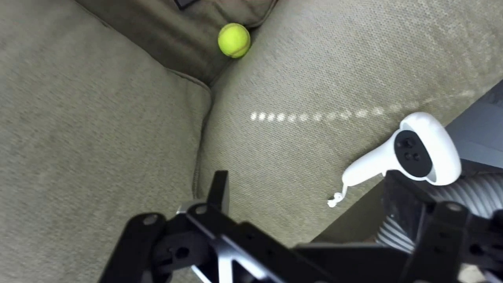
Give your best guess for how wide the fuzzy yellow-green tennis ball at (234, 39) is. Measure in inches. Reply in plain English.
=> Roughly 2.5 inches.
